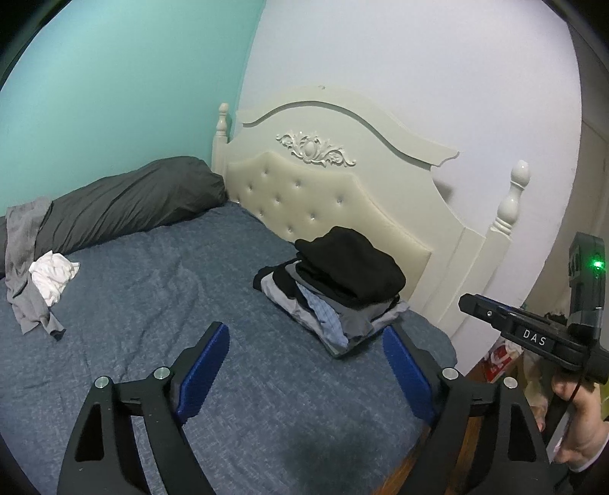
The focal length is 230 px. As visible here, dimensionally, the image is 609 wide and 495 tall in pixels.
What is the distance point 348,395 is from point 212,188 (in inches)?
39.53

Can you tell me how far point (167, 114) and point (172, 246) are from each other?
71.4 cm

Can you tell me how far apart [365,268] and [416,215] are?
0.277 meters

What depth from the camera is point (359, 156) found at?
678 millimetres

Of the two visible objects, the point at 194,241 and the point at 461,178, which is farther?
the point at 194,241

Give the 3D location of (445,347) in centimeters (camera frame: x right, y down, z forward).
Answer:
(41.2, 26.0, 56.6)

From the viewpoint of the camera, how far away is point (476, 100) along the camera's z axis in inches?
17.19

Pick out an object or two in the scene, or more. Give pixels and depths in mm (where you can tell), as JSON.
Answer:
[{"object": "padded headboard", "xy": [335, 205], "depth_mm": 784}, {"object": "long dark pillow", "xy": [129, 201], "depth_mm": 763}, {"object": "limp grey garment", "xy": [27, 274]}, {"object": "crumpled white garment", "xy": [53, 275]}, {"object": "blue bed", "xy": [160, 289], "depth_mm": 625}]

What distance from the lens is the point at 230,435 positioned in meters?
0.337

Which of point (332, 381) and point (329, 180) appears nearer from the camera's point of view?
point (332, 381)

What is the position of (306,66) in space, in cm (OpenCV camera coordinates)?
(0.7, -84.0, 76.9)

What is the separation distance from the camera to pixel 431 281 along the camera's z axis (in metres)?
0.645

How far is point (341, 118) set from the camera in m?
0.667

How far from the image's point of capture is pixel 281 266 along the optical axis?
653 mm

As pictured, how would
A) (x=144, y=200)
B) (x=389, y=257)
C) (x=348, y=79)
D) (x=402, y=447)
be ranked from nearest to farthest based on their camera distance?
(x=402, y=447), (x=389, y=257), (x=348, y=79), (x=144, y=200)

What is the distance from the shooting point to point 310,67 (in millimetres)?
764

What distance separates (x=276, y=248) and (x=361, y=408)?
661 mm

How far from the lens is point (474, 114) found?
461mm
